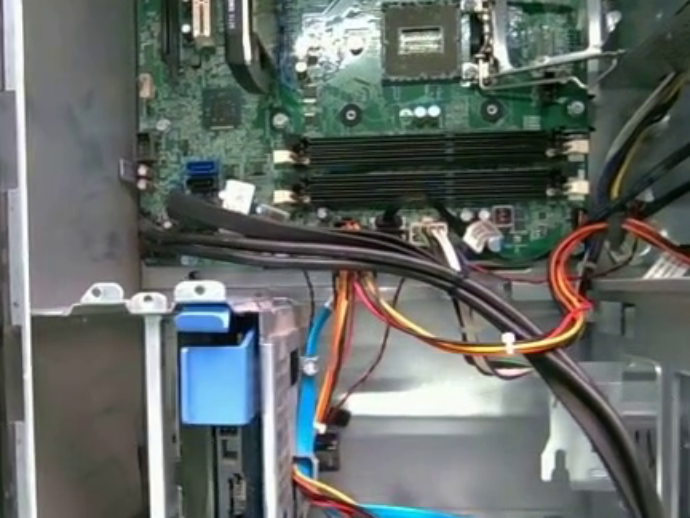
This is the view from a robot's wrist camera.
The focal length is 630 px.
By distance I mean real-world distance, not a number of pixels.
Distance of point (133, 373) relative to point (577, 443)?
9.3 inches.
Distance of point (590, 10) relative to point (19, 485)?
12.9 inches.
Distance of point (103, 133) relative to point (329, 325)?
6.0 inches.
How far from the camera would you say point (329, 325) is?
11.8 inches.
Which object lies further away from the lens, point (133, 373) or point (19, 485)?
Point (133, 373).
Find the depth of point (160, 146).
14.0 inches.
